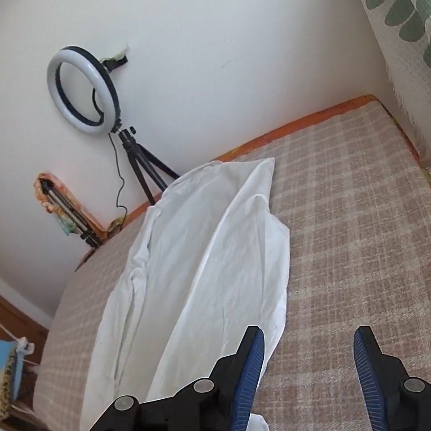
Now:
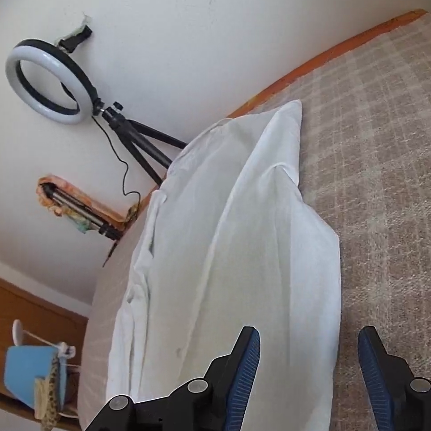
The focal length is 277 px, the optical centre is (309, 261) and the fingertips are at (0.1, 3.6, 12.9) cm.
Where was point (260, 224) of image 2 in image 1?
[246, 232]
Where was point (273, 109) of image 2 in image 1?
[255, 161]
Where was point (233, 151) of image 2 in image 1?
[223, 185]
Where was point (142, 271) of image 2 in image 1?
[142, 260]
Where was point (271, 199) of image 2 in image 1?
[255, 212]
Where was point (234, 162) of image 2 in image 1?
[224, 193]
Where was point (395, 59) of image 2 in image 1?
[339, 137]
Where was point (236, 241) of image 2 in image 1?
[225, 245]
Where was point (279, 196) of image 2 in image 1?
[260, 211]
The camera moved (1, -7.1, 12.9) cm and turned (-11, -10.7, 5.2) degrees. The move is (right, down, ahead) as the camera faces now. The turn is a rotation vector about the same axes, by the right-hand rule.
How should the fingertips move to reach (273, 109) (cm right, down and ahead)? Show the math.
Match in image 1: (255, 161)
Lens distortion: too large to triangulate
Depth: about 28.2 cm
Right of the camera: about -4.1 cm
Down from the camera: about -17.5 cm
From the fingertips = (right, down, depth) - fingertips = (-4.1, -17.5, 28.2) - (0.1, 3.6, 12.9) = (-4.2, -21.1, 15.3) cm
Is that point where the fingertips would close? no
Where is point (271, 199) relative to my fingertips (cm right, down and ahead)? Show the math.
Match in image 1: (255, 212)
Lens distortion: small
Without the rotation = (255, 212) rotated by (11, 10.7, -5.2) degrees = (299, 159)
Disparity in y = 159 - 199 = -40 px
Pixels from centre = 159 - 261 = -102 px
Depth = (focal length * move down - pixels from centre * move ahead) / disparity = (277 * (-7.1) - (-102) * 12.9) / (-40) = (-1966.7 - (-1315.8)) / (-40) = -650.9 / (-40) = 16.3 cm
Right of the camera = (x - centre x) * depth / focal length = (271 - 309) * 16.3 / 277 = -2.2 cm
Down from the camera = (y - centre y) * depth / focal length = (199 - 261) * 16.3 / 277 = -3.6 cm
From the fingertips = (right, down, depth) - fingertips = (-2.2, -3.6, 16.3) - (0.1, 3.6, 12.9) = (-2.3, -7.2, 3.4) cm
Is that point where the fingertips would close? no
